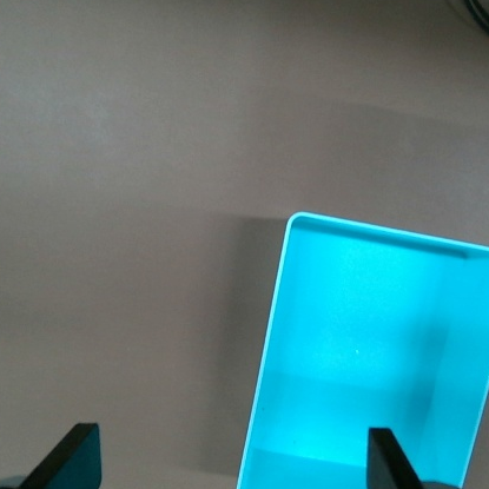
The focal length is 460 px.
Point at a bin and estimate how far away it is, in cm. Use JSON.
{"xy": [383, 374], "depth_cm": 57.8}
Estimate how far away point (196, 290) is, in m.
0.56
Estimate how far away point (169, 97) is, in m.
0.53
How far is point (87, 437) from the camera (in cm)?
13.9
